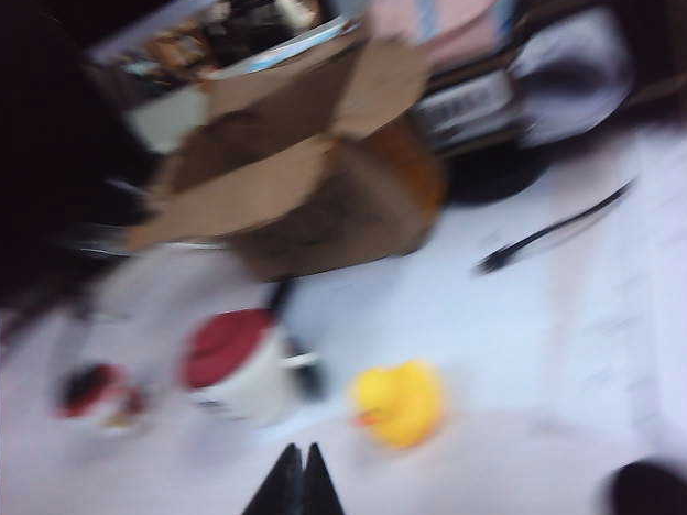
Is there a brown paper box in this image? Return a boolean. true
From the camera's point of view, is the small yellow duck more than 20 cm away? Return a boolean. true
